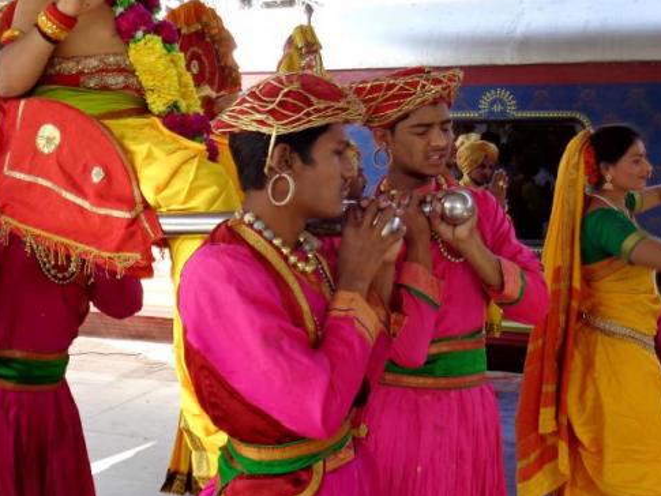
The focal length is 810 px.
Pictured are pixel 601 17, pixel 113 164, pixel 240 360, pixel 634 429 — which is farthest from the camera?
pixel 601 17

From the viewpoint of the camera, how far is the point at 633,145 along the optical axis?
10.9 feet

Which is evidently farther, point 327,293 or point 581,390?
point 581,390

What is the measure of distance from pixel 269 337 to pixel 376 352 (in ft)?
1.07

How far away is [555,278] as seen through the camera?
11.2 feet

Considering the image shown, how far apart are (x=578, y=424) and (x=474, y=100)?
13.2 ft

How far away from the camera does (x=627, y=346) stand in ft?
10.9

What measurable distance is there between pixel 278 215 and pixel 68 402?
1.64 m

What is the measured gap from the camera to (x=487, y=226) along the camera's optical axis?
2.46m

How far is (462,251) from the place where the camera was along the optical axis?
2.14m

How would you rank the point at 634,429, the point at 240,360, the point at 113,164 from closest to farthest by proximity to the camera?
the point at 240,360
the point at 113,164
the point at 634,429

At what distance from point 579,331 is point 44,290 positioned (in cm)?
218

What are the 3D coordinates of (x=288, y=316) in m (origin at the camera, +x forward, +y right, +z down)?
(1.60, -0.08, 0.14)

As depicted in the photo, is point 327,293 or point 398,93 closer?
point 327,293

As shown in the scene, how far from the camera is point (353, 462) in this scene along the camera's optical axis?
180 centimetres

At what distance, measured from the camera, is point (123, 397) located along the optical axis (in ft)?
21.2

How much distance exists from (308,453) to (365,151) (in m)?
5.80

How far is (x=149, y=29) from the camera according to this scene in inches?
93.5

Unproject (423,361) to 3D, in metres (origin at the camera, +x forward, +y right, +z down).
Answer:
(2.13, 0.25, 0.30)

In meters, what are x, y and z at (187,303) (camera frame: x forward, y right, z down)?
(1.58, -0.27, 0.11)

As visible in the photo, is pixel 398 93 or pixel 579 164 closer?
pixel 398 93

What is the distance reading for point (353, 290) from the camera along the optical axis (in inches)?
62.3

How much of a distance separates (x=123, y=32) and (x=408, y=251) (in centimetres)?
107
